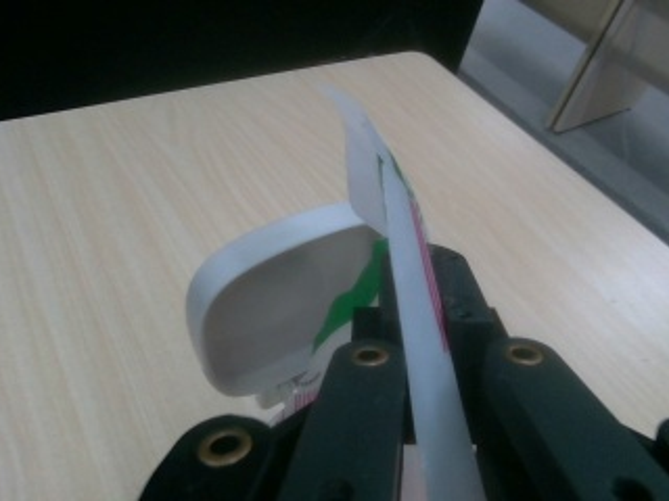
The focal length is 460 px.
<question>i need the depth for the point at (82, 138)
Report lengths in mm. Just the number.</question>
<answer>410</answer>
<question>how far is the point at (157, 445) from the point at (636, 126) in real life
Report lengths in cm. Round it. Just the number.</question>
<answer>214</answer>
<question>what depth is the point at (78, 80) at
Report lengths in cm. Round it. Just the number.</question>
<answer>71</answer>
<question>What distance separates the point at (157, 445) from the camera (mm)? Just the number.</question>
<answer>259</answer>
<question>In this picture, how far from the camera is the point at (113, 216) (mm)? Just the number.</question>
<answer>360</answer>
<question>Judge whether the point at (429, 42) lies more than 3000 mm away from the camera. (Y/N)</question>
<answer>N</answer>
